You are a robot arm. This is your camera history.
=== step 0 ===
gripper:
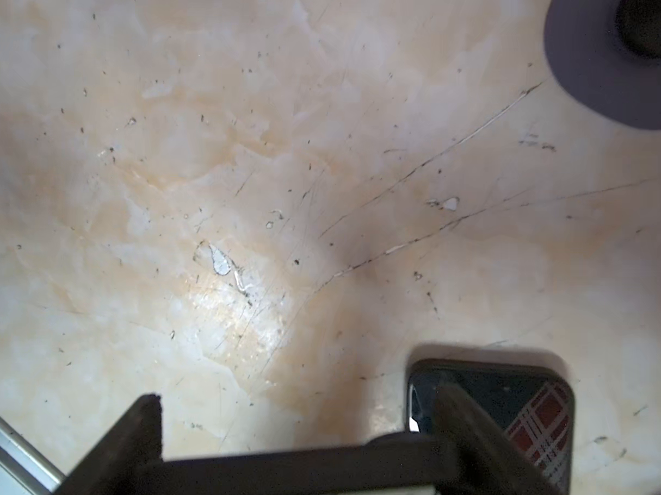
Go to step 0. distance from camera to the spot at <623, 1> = 15.9 cm
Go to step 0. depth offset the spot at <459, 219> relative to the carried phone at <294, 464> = 11.3 cm
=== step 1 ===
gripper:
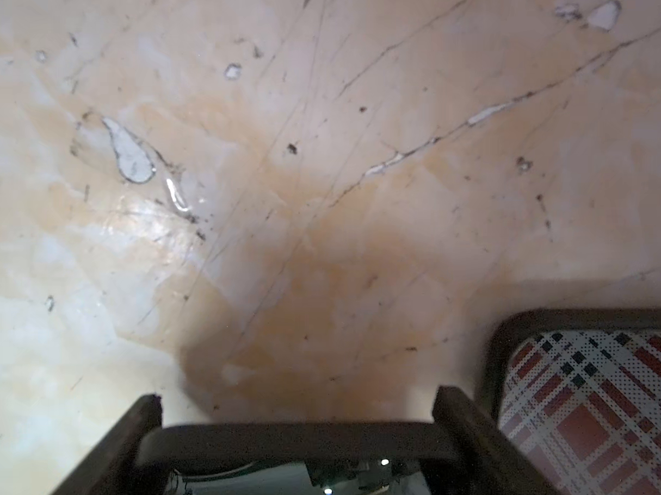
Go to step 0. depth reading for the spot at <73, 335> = 20.2 cm
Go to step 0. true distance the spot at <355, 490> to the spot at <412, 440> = 1.4 cm
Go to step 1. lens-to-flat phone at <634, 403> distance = 11.5 cm
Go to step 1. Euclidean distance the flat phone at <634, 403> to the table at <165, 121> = 14.6 cm
